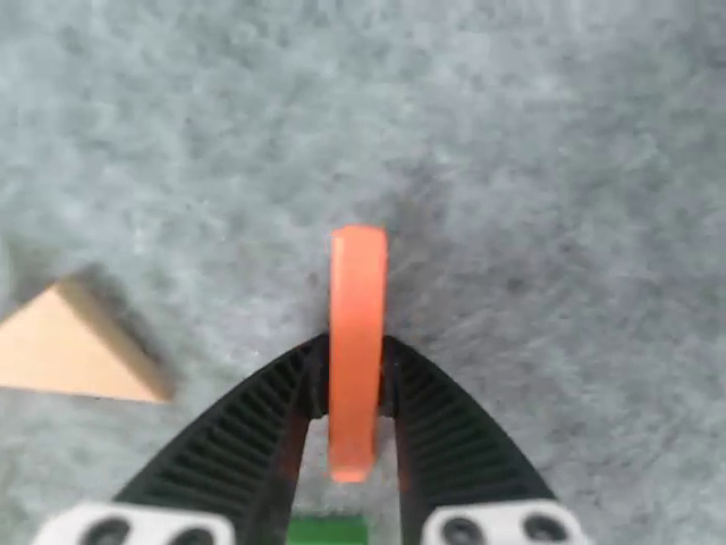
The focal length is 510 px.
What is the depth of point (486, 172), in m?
0.107
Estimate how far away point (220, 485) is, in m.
0.082
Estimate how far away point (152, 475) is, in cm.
8.1
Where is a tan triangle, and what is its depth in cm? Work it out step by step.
Location: (70, 346)
Endpoints: (82, 394), (91, 298)
Apparent size = sqrt((91 - 82)^2 + (394 - 298)^2) = 96 px
True size ≈ 2.1 cm
Depth = focal length * true size / apparent size = 510 * 2.1 / 96 = 11.2 cm
